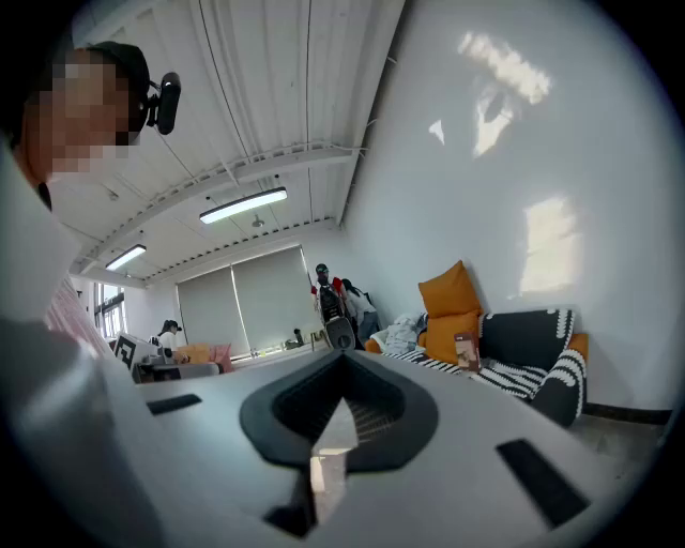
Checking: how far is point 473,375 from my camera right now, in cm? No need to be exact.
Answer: 67 cm
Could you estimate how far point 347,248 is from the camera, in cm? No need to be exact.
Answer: 339 cm
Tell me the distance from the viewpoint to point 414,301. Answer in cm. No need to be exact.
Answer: 169 cm
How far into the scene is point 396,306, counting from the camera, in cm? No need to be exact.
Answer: 215 cm
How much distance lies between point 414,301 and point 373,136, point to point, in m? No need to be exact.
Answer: 1.90 m
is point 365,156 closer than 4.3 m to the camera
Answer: Yep
